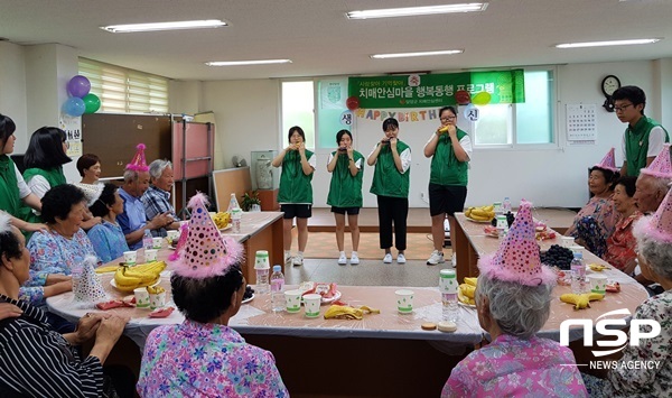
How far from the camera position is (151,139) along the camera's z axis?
7309 millimetres

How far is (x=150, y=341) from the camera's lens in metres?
1.43

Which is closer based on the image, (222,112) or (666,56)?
(666,56)

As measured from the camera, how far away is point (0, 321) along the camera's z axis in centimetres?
145

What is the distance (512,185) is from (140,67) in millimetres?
6127

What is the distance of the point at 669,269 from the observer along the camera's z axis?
161cm

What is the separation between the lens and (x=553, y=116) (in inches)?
332

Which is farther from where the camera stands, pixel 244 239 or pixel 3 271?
pixel 244 239

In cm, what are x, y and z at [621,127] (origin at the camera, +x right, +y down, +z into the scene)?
(456, -115, 826)

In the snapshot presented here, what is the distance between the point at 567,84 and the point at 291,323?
25.6ft

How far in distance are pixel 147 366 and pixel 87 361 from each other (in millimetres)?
374

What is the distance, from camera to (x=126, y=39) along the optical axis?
217 inches

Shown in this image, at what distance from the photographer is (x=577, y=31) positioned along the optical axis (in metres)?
5.68

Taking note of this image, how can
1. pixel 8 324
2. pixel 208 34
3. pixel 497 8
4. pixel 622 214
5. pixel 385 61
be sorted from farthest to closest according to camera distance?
1. pixel 385 61
2. pixel 208 34
3. pixel 497 8
4. pixel 622 214
5. pixel 8 324

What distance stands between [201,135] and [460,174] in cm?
476

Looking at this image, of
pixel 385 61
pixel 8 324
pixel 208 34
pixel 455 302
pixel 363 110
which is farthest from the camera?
pixel 363 110

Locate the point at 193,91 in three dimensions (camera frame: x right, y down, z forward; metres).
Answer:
(-2.52, -1.90, 9.12)

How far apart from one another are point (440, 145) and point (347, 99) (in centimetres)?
375

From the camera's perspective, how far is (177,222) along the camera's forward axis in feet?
13.2

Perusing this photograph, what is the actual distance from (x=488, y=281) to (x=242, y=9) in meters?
3.71

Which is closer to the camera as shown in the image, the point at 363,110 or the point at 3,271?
the point at 3,271

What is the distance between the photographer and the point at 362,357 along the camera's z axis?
7.43ft

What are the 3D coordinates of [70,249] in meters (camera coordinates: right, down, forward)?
(-1.35, 0.26, 2.62)
